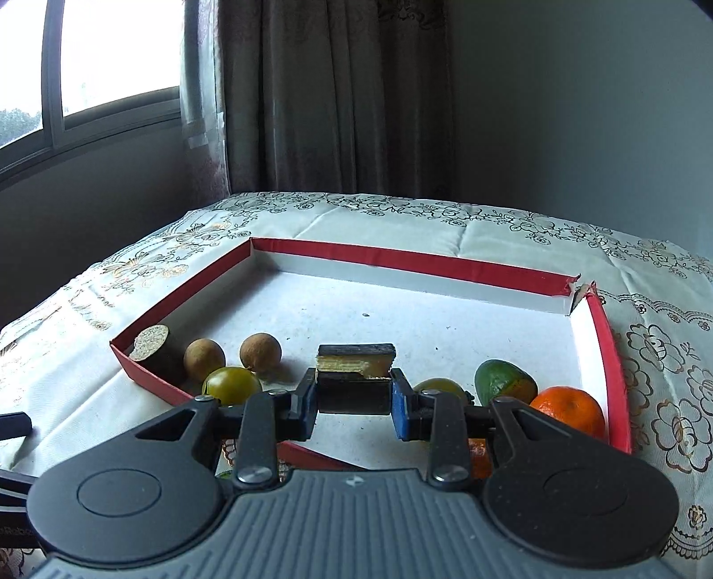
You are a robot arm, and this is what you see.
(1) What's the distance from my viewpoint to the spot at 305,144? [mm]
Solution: 741 mm
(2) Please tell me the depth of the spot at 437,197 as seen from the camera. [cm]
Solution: 120.5 cm
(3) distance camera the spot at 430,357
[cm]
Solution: 21.7 cm
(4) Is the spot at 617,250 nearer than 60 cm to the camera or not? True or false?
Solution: true
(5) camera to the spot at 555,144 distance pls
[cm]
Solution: 83.4 cm
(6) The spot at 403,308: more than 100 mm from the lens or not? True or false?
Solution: true
